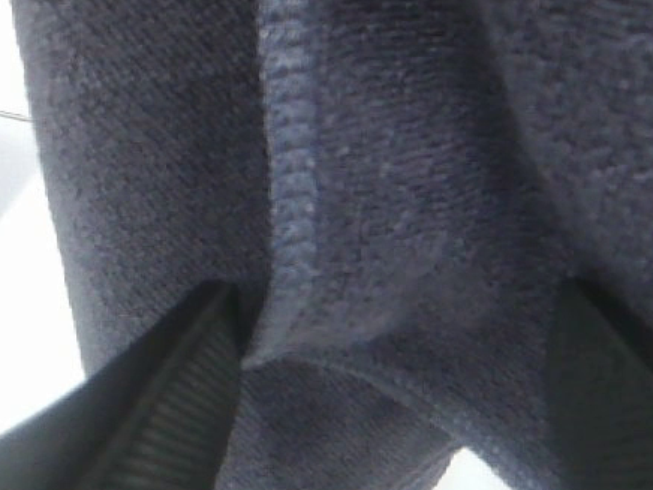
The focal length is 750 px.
Lining up with the towel at (x=394, y=107) — what's the left/right and up/down move for the gripper?

Left 0.0 cm, up 3.8 cm.

